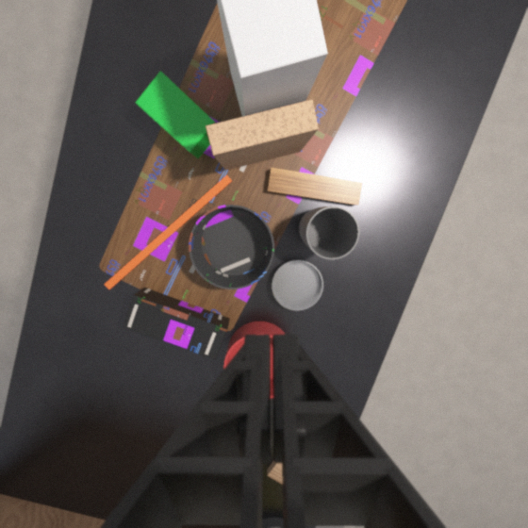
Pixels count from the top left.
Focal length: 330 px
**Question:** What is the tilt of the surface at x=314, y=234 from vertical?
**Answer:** about 90°

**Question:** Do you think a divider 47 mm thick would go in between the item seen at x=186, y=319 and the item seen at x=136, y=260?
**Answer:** no

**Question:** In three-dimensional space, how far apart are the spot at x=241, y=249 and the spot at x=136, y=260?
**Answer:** about 155 mm

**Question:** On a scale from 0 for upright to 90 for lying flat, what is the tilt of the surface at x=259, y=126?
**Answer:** about 90°

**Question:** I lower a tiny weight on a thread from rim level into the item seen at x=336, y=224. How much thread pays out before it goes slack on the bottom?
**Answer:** about 90 mm

